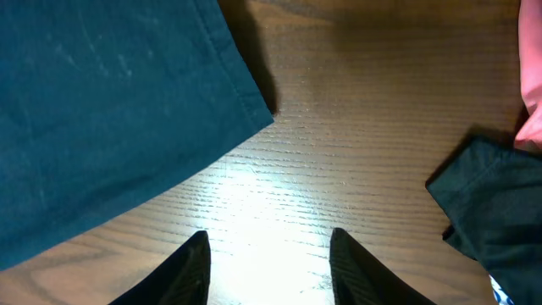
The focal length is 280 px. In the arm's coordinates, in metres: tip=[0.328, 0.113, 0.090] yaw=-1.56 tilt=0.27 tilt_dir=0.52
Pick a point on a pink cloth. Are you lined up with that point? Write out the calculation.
Pink cloth: pixel (529, 135)
Spot straight below the gripper: (289, 173)
Error right in the image ≈ 0.140 m
Error up in the image ≈ 0.031 m
Image right, in the arm's axes = (cos(yaw), sin(yaw)) = (cos(-1.56), sin(-1.56)) = (0.011, -1.000)
Image up, in the arm's axes = (-sin(yaw), cos(yaw)) = (1.000, 0.011)
Move = error right · image right + error up · image up = 0.140 · (0.011, -1.000) + 0.031 · (1.000, 0.011) = (0.033, -0.140) m
New position = tip + move = (0.328, 0.113) + (0.033, -0.140) = (0.361, -0.027) m
Distance to move = √(0.033² + (-0.140)²) = 0.144 m
Lined up (within 0.02 m)? 0.144 ≥ 0.02, so no
